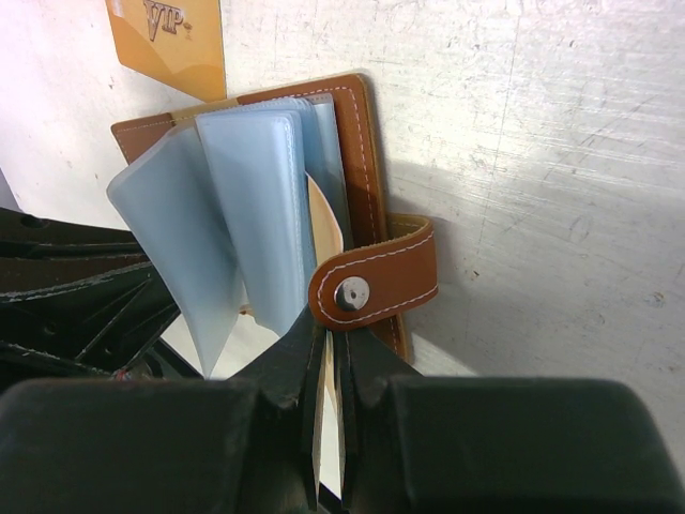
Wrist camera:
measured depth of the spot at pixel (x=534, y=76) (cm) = 9
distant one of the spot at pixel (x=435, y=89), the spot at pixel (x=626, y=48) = spot at pixel (x=435, y=89)
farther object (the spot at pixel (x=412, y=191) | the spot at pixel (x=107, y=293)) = spot at pixel (x=107, y=293)
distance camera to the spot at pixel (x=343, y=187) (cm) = 13
